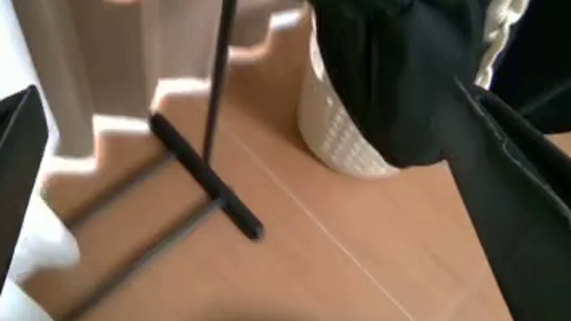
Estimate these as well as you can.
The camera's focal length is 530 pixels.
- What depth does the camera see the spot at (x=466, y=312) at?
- About 119 centimetres
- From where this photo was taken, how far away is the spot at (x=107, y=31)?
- About 94 centimetres
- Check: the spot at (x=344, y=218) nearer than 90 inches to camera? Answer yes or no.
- Yes
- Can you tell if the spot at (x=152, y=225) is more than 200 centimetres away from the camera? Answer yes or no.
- No
